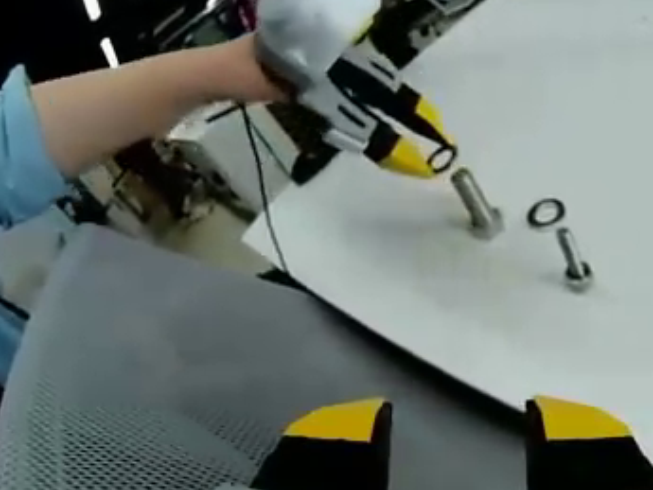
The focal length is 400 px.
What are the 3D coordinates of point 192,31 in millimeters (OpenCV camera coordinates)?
(-1982, -2738, 4631)

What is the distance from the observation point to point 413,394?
29.2 centimetres

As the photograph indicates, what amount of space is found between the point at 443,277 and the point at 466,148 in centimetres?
19.4

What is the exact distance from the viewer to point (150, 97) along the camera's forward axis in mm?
300

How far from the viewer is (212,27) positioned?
14.721 feet

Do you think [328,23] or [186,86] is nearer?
[328,23]

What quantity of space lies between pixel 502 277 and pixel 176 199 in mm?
4562

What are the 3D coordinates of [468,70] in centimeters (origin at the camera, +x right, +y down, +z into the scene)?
(22.9, -29.8, 60.4)

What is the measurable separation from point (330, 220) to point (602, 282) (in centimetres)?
36.9

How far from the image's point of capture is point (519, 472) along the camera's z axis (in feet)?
0.65

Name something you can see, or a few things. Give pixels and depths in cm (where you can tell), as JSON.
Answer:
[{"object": "upright stud", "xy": [477, 209], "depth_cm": 33.0}, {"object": "mesh chair", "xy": [129, 394]}, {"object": "washer", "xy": [443, 159]}]

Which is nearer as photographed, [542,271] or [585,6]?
[542,271]

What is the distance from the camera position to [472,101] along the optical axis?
0.53m

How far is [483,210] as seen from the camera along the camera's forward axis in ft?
1.08

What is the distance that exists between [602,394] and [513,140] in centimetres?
31.1

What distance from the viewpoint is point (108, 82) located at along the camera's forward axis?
29.1 cm

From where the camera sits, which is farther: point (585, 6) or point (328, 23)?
point (585, 6)

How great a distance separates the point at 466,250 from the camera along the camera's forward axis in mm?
351
